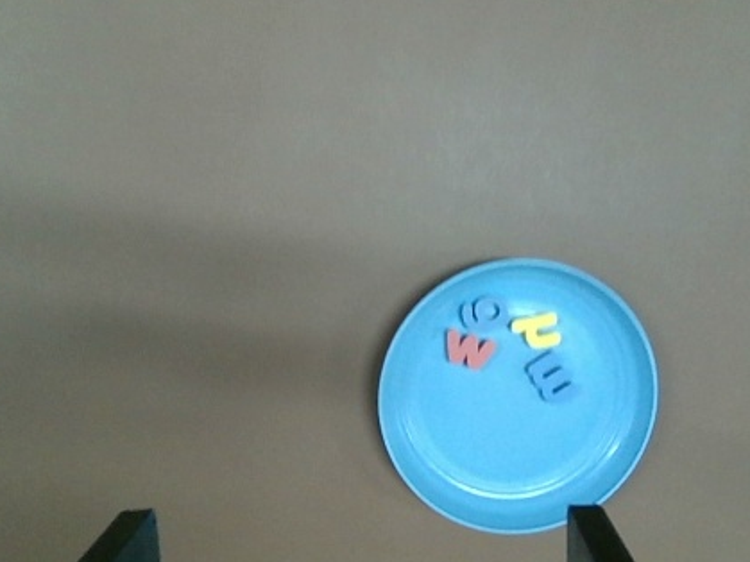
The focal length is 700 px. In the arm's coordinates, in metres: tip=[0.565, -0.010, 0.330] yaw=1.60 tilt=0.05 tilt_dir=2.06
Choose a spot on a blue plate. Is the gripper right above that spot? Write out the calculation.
Blue plate: pixel (519, 378)
Going straight down, the gripper lands at: (370, 305)
Error right in the image ~ 0.106 m
Error up in the image ~ -0.055 m
Image right, in the arm's axes = (cos(yaw), sin(yaw)) = (cos(1.60), sin(1.60)) = (-0.029, 1.000)
Image up, in the arm's axes = (-sin(yaw), cos(yaw)) = (-1.000, -0.029)
Move = error right * image right + error up * image up = 0.106 * (-0.029, 1.000) + (-0.055) * (-1.000, -0.029) = (0.052, 0.108) m
New position = tip + move = (0.565, -0.010) + (0.052, 0.108) = (0.617, 0.098) m
Distance to move = sqrt(0.052**2 + 0.108**2) = 0.120 m
Lined up (within 0.02 m)? 0.120 >= 0.02, so no
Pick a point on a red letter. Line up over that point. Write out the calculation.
Red letter: pixel (468, 351)
Going straight down, the gripper lands at: (370, 305)
Error right in the image ~ 0.068 m
Error up in the image ~ -0.034 m
Image right, in the arm's axes = (cos(yaw), sin(yaw)) = (cos(1.60), sin(1.60)) = (-0.029, 1.000)
Image up, in the arm's axes = (-sin(yaw), cos(yaw)) = (-1.000, -0.029)
Move = error right * image right + error up * image up = 0.068 * (-0.029, 1.000) + (-0.034) * (-1.000, -0.029) = (0.032, 0.069) m
New position = tip + move = (0.565, -0.010) + (0.032, 0.069) = (0.597, 0.059) m
Distance to move = sqrt(0.032**2 + 0.069**2) = 0.076 m
Lined up before moving (within 0.02 m)? 0.076 >= 0.02, so no
